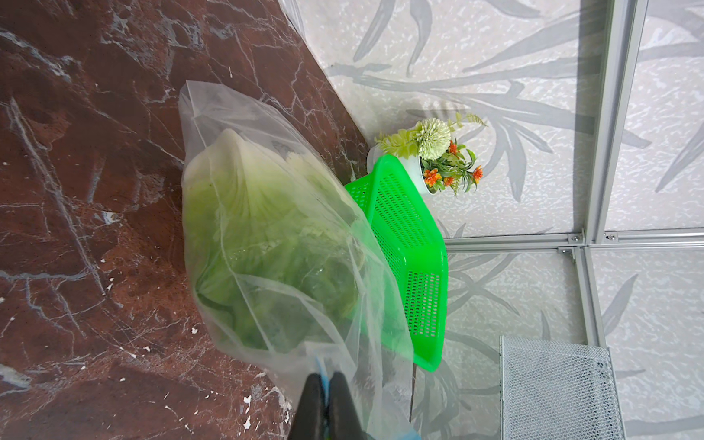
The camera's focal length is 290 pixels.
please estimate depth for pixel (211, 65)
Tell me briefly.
The camera sees pixel (211, 65) at a depth of 31.4 cm.
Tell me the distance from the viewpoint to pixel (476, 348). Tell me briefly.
The camera is separated from pixel (476, 348) by 77.0 cm.
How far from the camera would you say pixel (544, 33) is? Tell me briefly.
Pixel (544, 33) sits 43.1 cm from the camera.
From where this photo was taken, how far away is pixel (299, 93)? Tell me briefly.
Pixel (299, 93) lies at roughly 43.9 cm from the camera.
